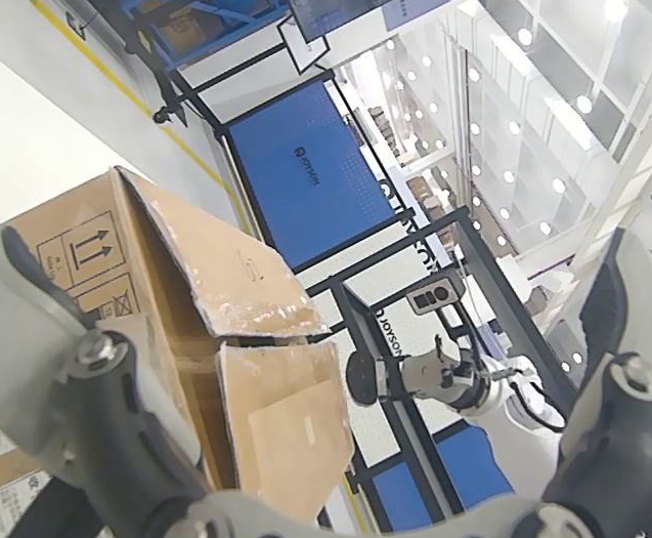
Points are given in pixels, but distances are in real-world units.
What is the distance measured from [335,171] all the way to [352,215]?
15.93 inches

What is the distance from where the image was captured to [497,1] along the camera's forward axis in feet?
22.125

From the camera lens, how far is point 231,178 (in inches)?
157.74

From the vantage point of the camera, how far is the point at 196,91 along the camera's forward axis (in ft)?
11.403

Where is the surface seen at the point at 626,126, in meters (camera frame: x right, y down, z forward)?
(4.930, -2.302, 7.348)

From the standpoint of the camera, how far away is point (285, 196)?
12.698 feet

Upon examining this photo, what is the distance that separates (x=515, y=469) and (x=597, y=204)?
8.354m

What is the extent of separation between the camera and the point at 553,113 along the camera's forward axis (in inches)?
289.91

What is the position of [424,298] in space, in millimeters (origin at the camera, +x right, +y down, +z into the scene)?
(119, 36, 596)

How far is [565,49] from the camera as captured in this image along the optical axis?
7074 mm

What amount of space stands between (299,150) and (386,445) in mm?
2281

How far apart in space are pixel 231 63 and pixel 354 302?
2993 millimetres

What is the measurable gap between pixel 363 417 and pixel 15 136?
313.8 cm

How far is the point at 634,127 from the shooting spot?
7327mm

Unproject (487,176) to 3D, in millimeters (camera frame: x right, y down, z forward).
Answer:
(2719, -1538, 7957)

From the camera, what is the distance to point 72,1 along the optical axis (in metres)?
2.557

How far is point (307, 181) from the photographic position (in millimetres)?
3848

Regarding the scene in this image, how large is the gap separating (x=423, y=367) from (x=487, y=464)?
2.784 m
